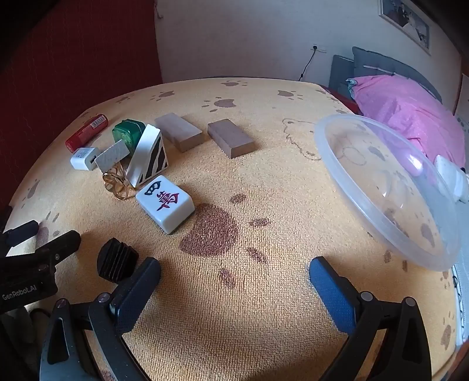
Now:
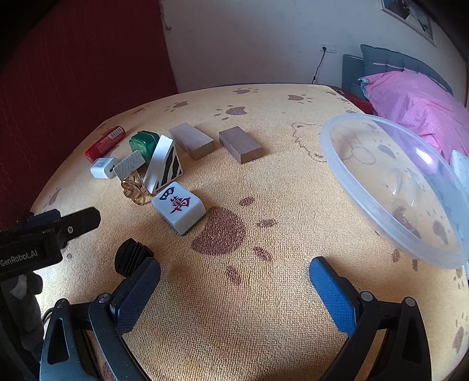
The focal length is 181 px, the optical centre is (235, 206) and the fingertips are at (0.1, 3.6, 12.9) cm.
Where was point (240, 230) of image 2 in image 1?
[232, 230]
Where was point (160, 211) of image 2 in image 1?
[145, 207]
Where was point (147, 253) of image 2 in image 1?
[132, 255]
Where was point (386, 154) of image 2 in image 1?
[376, 156]
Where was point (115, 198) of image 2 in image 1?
[96, 191]
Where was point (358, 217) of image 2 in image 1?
[350, 218]
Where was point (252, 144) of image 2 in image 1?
[243, 138]
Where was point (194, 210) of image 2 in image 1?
[183, 207]
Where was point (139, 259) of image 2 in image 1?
[123, 261]
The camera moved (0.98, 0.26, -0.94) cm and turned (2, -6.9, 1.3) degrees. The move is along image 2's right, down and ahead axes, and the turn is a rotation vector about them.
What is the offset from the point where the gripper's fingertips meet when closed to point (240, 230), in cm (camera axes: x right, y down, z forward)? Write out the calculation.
Same point in image 1: (232, 230)
Lens distortion: small
Corrected for the turn = (232, 230) rotated by (-2, 6.9, -1.3) degrees = (255, 236)
Shift in x = 255 − 240 = 15 px
Pixels from centre = 255 − 235 = 20 px
Depth = (focal length × move right − pixels from centre × move ahead) ÷ shift = (181 × 0.98 − 20 × (-0.94)) ÷ 15 = (177.38 − (-18.8)) ÷ 15 = 196.18 ÷ 15 = 13.1 cm
Right of the camera = (x − centre x) × depth ÷ focal length = (240 − 235) × 13.1 ÷ 181 = 0.4 cm
Down from the camera = (y − centre y) × depth ÷ focal length = (230 − 206) × 13.1 ÷ 181 = 1.7 cm
From the fingertips = (right, down, depth) − fingertips = (0.4, 1.7, 13.1) − (0.1, 3.6, 12.9) = (0.3, -1.9, 0.2) cm
Between the fingers? maybe
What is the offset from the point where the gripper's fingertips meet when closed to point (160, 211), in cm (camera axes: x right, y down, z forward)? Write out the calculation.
Same point in image 1: (145, 207)
Lens distortion: too large to triangulate
Estimated depth ≈ 13.5 cm
Right of the camera ≈ -6.0 cm
Down from the camera ≈ 0.4 cm
From the fingertips = (right, down, depth) − fingertips = (-6.0, 0.4, 13.5) − (0.1, 3.6, 12.9) = (-6.1, -3.2, 0.6) cm
Between the fingers? no
